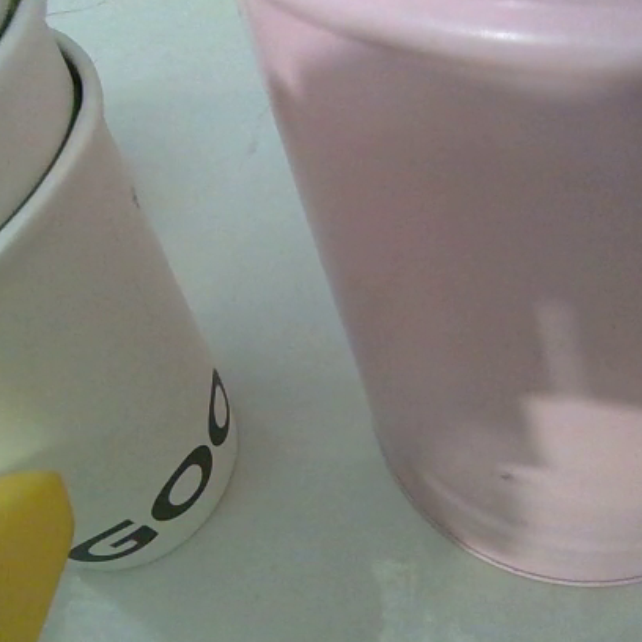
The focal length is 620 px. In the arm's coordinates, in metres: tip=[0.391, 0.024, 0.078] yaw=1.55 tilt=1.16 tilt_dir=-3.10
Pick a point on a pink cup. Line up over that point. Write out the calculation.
Pink cup: pixel (575, 254)
Going straight down, the gripper lands at: (413, 603)
Offset right in the image ≈ 0.026 m
Offset up in the image ≈ 0.007 m
Image right, in the arm's axes = (cos(yaw), sin(yaw)) = (cos(1.55), sin(1.55)) = (0.021, 1.000)
Image up, in the arm's axes = (-sin(yaw), cos(yaw)) = (-1.000, 0.021)
Move = offset right × image right + offset up × image up = 0.026 × (0.021, 1.000) + 0.007 × (-1.000, 0.021) = (-0.006, 0.026) m
Goal = tip + move = (0.391, 0.024) + (-0.006, 0.026) = (0.385, 0.050) m
Length of the move = √((-0.006)² + 0.026²) = 0.027 m
Lined up before the move (within 0.02 m)? 0.027 ≥ 0.02, so no
